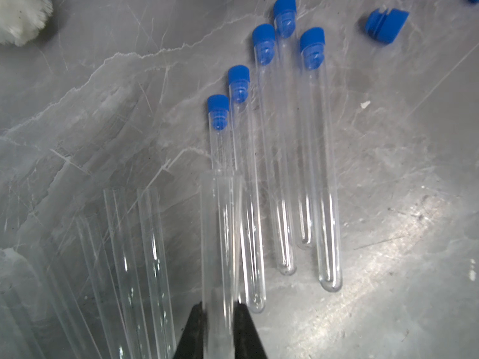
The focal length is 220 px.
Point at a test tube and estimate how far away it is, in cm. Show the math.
Position in the image: (320, 151)
Opposite edges: (312, 28), (332, 291)
Span in pixels = √((332 - 312)² + (291 - 28)²) = 264 px
True span ≈ 16.4 cm
Distance from the camera = focal length × true span / span in pixels = 220 × 16.4 / 264 = 13.7 cm
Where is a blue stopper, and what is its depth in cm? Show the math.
Position in the image: (384, 24)
Opposite edges: (369, 14), (400, 30)
Span in pixels = √((400 - 369)² + (30 - 14)²) = 35 px
True span ≈ 2.1 cm
Distance from the camera = focal length × true span / span in pixels = 220 × 2.1 / 35 = 13.2 cm
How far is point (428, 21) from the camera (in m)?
0.139
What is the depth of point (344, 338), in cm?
14.0
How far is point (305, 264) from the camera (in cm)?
14.7
